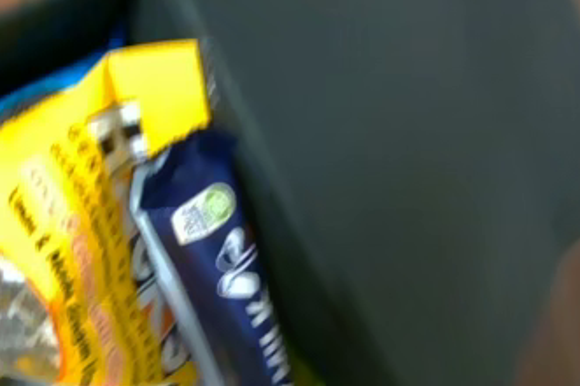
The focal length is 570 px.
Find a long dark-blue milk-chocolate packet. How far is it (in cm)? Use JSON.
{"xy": [197, 232], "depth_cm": 16.1}
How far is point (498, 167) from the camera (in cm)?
27.5
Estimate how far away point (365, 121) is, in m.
0.20
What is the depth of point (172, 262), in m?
0.17
